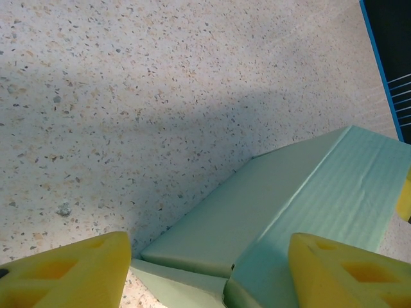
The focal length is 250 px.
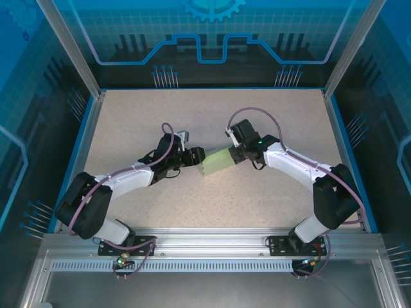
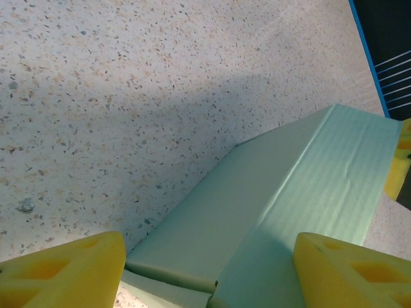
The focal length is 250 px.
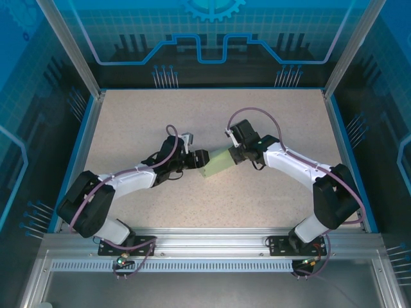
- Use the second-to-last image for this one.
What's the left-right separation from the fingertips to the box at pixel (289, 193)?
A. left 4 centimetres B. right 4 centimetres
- B.
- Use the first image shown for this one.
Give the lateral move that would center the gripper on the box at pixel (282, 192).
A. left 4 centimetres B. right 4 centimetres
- B.
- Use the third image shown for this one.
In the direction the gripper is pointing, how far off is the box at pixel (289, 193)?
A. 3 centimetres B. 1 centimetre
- A.
